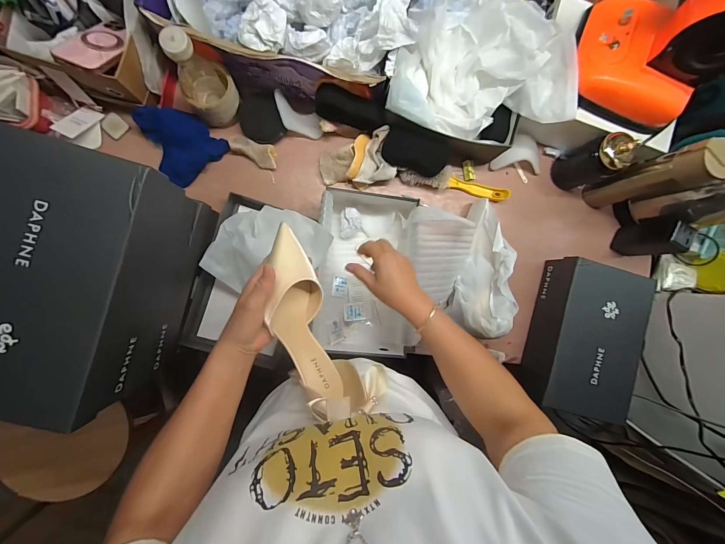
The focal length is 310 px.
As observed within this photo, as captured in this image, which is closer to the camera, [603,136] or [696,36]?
[696,36]

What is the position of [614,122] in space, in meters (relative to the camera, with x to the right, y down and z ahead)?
(0.471, -0.279, 0.587)

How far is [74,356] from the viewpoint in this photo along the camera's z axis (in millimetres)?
337

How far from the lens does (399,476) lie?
0.25 metres

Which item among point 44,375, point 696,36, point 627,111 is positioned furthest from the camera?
point 627,111

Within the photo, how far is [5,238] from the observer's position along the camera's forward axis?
32.7 centimetres

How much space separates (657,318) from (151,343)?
3.203 feet

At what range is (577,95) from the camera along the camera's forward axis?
1.785 feet

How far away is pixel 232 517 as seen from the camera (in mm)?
235

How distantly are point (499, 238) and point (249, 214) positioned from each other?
18.57 inches

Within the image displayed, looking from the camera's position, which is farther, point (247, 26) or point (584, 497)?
point (247, 26)

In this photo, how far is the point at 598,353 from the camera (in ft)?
2.00

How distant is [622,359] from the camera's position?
0.61 metres

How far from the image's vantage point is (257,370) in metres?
0.61

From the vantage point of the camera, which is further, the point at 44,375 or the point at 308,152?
the point at 308,152

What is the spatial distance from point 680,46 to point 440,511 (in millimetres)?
720

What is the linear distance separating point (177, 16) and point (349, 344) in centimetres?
66.0

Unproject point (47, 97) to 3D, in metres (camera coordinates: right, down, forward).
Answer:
(-0.579, -0.320, 0.575)

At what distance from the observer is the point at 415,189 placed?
67.9 cm

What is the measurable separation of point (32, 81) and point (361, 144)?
0.59m

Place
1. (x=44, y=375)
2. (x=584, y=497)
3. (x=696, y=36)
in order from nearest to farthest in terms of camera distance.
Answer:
(x=584, y=497), (x=44, y=375), (x=696, y=36)

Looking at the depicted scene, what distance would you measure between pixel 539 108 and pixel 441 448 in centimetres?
59.3

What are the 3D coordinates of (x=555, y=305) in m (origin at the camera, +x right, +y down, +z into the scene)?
(0.394, 0.068, 0.641)
